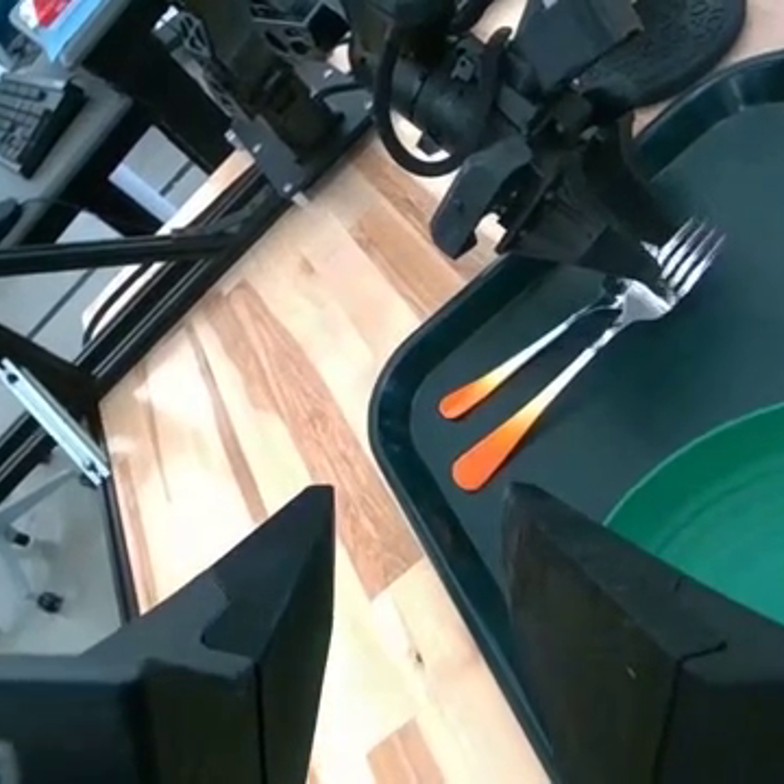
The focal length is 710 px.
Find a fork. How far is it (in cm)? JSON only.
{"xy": [689, 251], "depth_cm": 42.3}
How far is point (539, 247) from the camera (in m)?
0.38
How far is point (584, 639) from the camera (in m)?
0.07
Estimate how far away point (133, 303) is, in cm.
85.6
